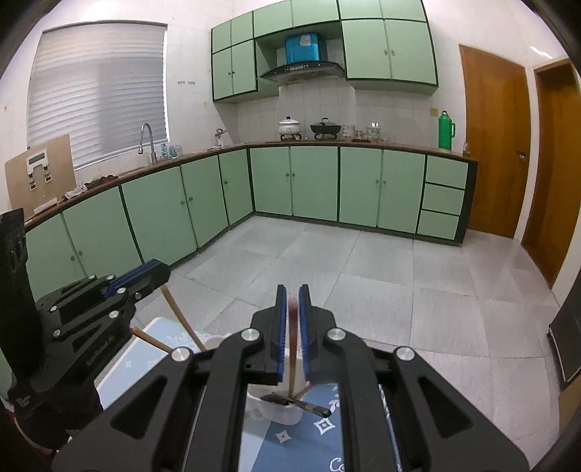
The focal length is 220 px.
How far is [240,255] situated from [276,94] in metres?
1.902

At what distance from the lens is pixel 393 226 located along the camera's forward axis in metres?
1.815

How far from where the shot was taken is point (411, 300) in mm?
1131

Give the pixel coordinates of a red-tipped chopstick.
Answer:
(292,349)

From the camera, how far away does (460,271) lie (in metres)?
1.291

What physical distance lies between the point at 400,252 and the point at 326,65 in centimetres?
171.3

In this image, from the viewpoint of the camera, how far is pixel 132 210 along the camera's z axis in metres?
1.167

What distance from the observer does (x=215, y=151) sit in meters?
1.738

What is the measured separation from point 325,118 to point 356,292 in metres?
1.605

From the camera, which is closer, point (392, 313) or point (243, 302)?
point (392, 313)

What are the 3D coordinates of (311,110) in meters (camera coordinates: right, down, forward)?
(0.222, -1.408, 2.175)

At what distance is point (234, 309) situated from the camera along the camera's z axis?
1187mm

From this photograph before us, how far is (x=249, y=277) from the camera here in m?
1.450

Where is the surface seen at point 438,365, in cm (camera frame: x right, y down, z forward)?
(67.2, 58.7, 72.6)

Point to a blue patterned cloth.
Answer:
(320,439)

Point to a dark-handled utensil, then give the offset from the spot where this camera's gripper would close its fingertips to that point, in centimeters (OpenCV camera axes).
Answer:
(305, 405), offset (1.1, 10.8, 2.2)

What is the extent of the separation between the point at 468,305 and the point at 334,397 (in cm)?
124.8

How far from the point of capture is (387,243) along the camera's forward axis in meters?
1.744

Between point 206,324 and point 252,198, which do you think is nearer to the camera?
point 206,324

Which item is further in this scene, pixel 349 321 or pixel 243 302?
pixel 243 302
